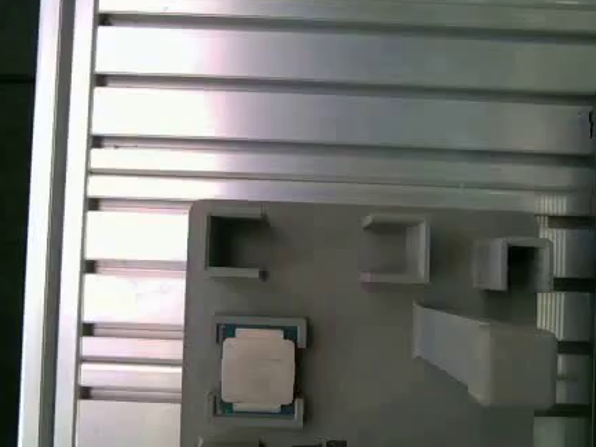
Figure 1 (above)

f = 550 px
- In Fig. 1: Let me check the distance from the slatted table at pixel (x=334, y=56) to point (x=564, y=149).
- 0.159 m.
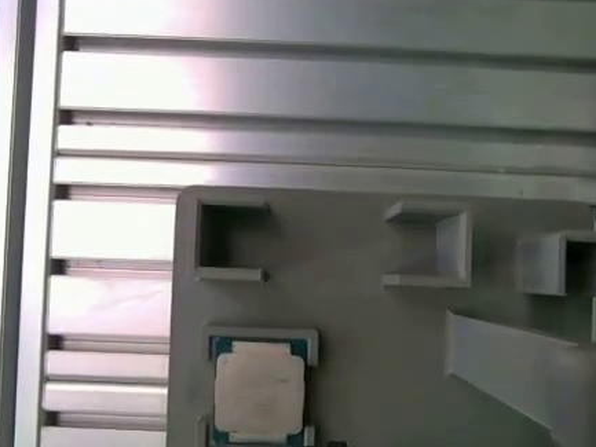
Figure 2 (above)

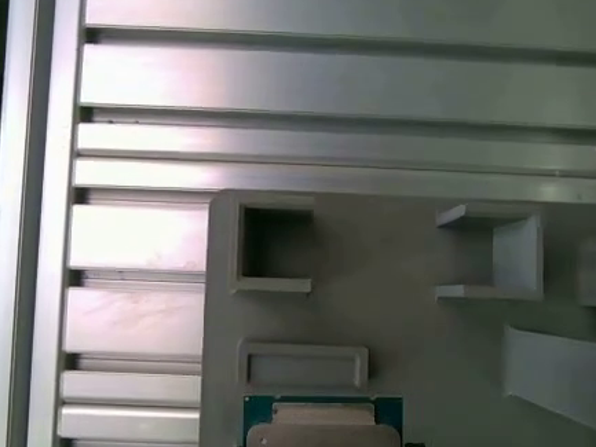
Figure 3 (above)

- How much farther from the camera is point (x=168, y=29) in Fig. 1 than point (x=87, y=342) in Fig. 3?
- 0.102 m.
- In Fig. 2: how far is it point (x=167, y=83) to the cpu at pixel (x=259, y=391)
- 0.168 m.
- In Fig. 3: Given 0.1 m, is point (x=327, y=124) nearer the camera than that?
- No.
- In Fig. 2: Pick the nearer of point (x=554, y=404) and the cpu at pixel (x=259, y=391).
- Point (x=554, y=404).
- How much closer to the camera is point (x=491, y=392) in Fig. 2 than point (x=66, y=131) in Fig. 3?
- 0.045 m.
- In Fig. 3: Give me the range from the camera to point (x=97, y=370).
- 0.257 m.
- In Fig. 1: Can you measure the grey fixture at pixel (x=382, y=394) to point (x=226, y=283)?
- 0.118 m.
